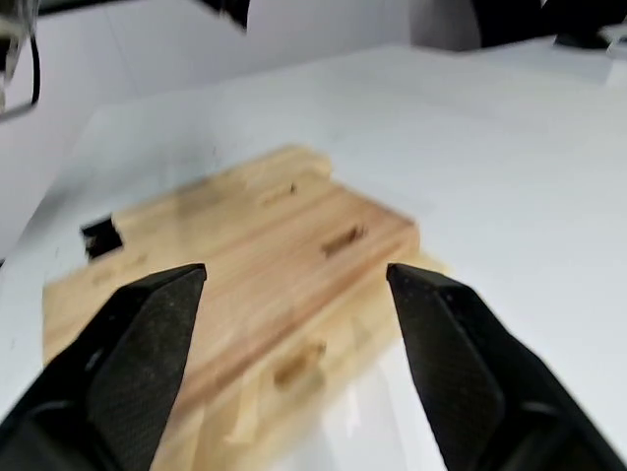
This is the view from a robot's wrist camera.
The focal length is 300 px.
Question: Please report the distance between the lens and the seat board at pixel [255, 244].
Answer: Approximately 8.1 inches

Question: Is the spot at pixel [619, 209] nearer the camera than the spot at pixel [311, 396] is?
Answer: No

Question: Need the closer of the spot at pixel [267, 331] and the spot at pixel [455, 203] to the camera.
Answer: The spot at pixel [267, 331]

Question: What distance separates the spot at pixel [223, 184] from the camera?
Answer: Approximately 11.3 inches

